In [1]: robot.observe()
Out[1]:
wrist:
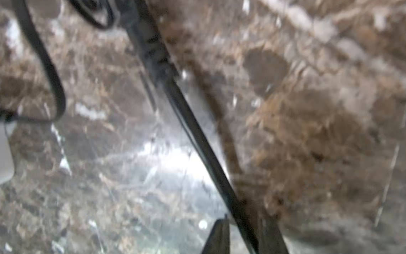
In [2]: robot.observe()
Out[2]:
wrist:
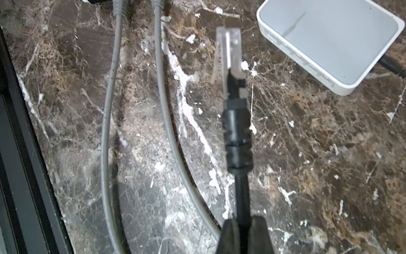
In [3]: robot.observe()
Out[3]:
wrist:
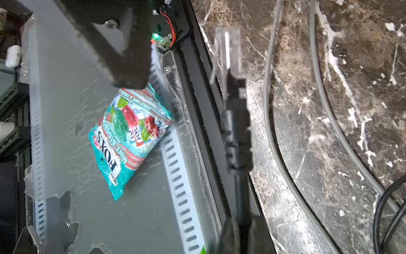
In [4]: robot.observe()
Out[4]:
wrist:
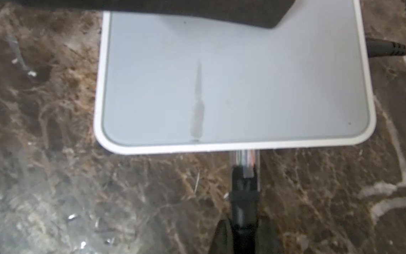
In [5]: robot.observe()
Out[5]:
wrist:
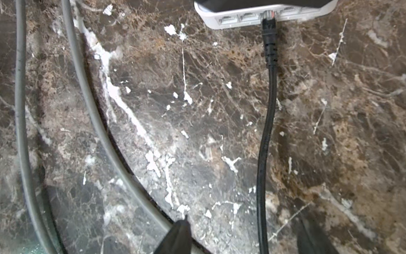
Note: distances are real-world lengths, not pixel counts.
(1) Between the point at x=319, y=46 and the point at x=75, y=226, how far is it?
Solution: 8.9 inches.
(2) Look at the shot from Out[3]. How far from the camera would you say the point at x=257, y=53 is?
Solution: 12.3 inches.
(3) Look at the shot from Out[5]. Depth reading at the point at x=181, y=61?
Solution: 7.6 inches.
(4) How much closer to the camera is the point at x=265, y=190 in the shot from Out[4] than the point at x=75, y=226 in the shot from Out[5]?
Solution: 4.4 inches.
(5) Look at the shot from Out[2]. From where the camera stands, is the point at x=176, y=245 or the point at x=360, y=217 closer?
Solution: The point at x=360, y=217.
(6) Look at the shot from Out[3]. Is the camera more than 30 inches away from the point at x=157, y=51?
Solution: No.
